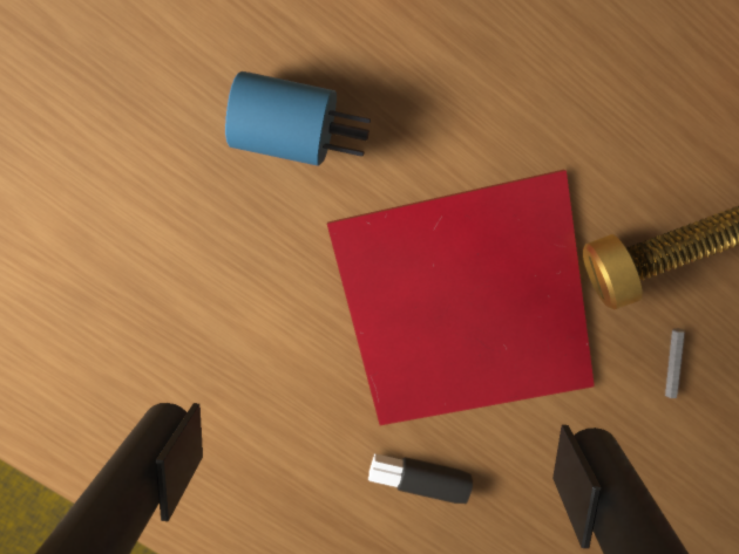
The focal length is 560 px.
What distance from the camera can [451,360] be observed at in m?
0.269

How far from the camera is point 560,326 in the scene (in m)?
0.261

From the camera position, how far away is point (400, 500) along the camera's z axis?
30.0 centimetres

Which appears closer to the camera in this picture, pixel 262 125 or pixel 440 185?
pixel 262 125

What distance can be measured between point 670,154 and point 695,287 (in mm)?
63

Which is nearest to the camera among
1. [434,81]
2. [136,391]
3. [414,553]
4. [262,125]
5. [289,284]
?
[262,125]

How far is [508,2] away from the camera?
0.735 ft

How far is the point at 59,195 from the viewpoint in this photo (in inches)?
10.08

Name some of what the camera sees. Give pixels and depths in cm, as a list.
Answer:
- plug (286, 120): 20.5 cm
- tile (467, 299): 25.9 cm
- bolt (658, 254): 23.2 cm

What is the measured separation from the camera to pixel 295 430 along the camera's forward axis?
11.39 inches

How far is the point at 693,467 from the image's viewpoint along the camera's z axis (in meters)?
0.286

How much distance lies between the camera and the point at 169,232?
0.259 meters

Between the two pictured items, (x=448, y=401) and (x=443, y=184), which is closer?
(x=443, y=184)

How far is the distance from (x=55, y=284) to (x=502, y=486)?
9.63 inches

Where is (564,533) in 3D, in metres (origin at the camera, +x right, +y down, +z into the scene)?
(0.104, 0.137, 0.302)

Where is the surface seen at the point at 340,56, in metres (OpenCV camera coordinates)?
(-0.012, -0.091, 0.233)

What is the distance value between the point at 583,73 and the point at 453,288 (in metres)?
0.105

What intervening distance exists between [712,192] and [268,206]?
0.637 ft
